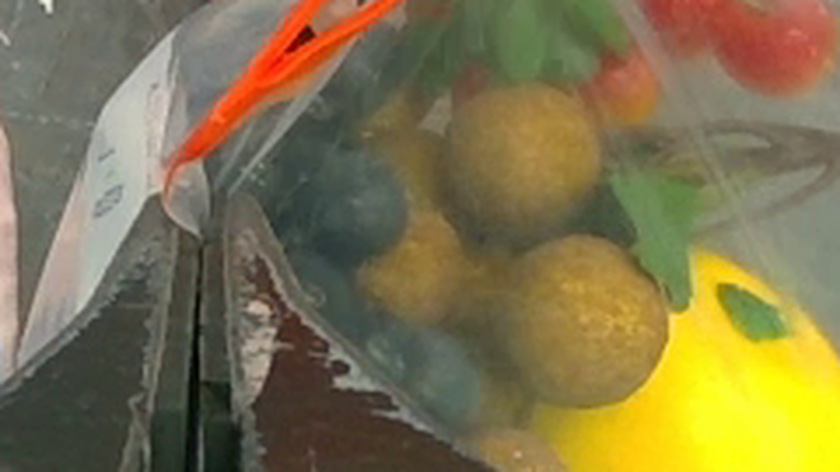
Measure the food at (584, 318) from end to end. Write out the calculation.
True size ~ 2.6 cm
Edges: (584, 239), (584, 403)
Apparent size = 403 - 239 = 164 px
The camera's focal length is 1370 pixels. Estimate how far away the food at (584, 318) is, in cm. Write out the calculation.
Depth = focal length * true size / apparent size = 1370 * 2.6 / 164 = 21.7 cm
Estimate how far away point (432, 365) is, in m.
0.21
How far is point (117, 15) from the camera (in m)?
0.47
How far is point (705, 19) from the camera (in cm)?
26.8
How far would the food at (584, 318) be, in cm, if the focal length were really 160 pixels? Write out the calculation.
Depth = focal length * true size / apparent size = 160 * 2.6 / 164 = 2.5 cm
